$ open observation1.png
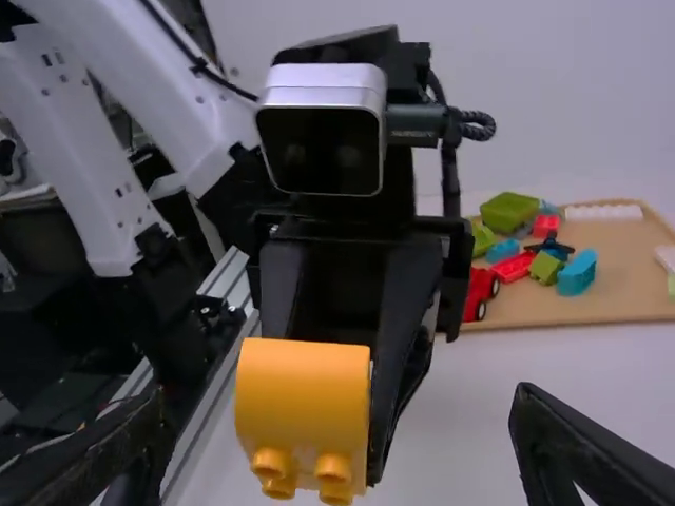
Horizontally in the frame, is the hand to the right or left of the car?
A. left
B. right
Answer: A
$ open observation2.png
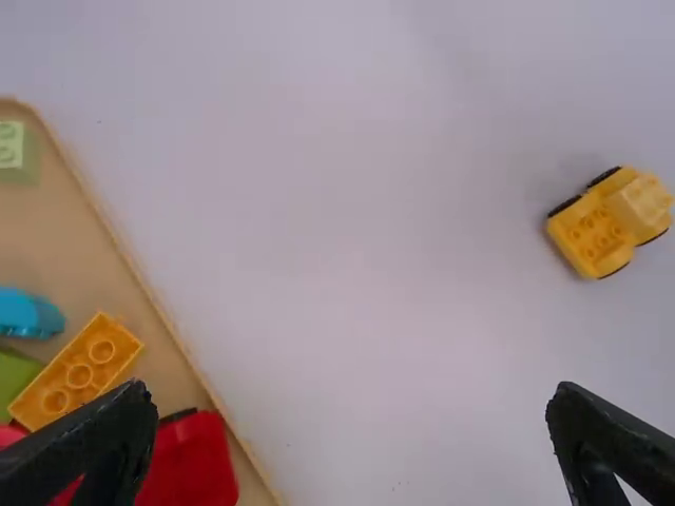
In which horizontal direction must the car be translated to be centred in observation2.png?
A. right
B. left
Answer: B
